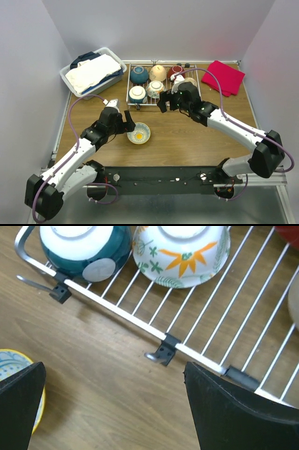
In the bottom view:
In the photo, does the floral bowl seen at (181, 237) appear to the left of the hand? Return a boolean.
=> False
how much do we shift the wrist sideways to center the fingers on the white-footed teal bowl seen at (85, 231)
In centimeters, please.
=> Left: 3.3 centimeters.
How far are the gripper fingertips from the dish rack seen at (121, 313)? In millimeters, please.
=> 138 millimeters.
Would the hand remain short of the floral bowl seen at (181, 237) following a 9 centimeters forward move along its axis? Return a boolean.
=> True
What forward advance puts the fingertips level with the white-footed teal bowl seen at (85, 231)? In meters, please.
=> 0.174 meters.
